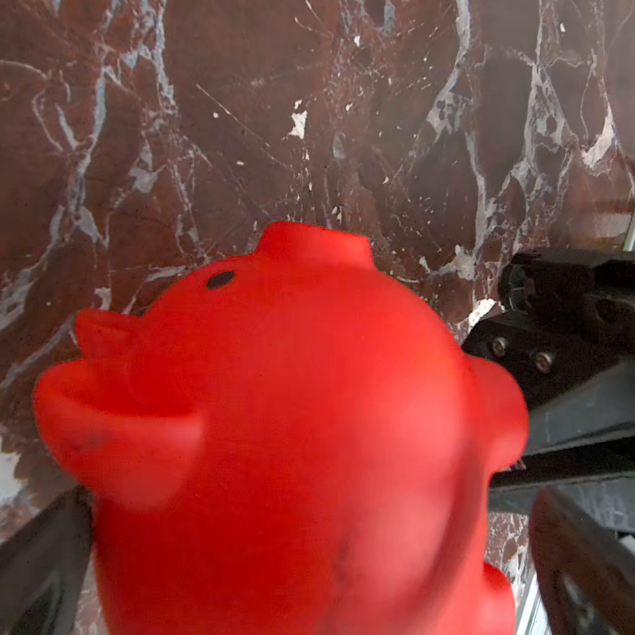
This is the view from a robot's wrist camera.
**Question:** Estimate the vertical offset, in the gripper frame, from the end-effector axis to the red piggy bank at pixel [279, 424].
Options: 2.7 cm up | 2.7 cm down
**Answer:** 2.7 cm up

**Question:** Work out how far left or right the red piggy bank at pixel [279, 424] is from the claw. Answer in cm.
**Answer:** 0.5 cm left

